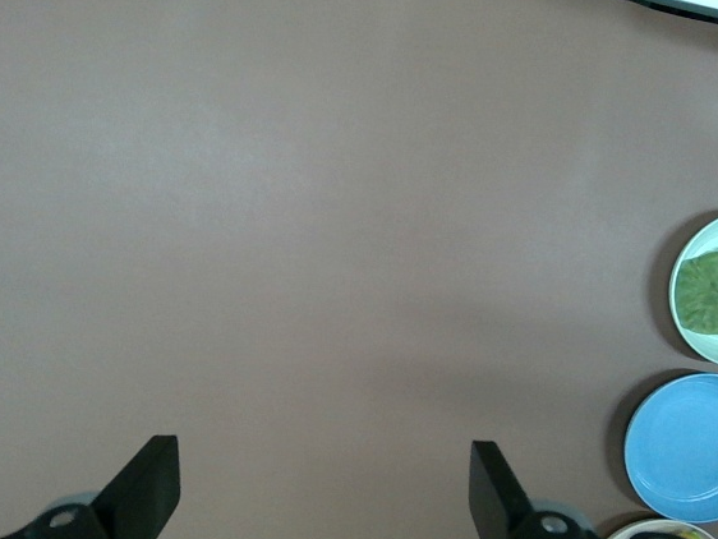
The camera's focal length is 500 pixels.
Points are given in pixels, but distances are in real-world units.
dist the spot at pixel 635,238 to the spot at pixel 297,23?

49.5 cm

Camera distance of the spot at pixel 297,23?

59.3 cm

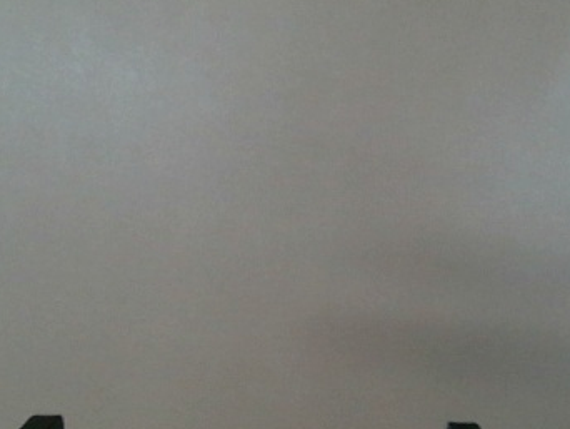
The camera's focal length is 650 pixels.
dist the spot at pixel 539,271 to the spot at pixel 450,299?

9.0 cm

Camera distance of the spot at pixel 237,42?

59.9 cm

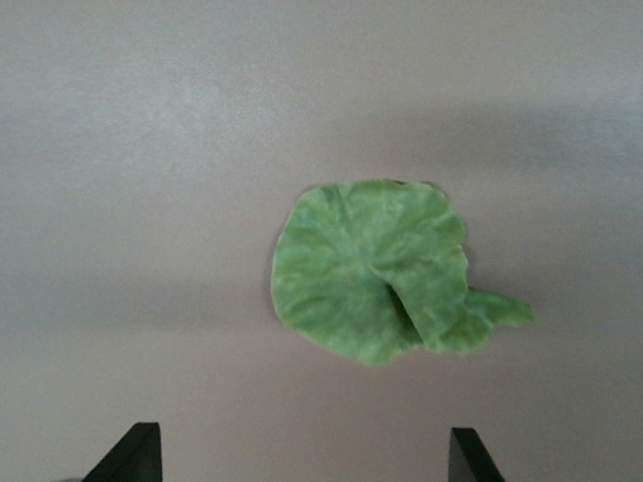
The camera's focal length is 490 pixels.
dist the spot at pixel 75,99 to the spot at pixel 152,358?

15.6 cm

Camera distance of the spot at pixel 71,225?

28.9 cm

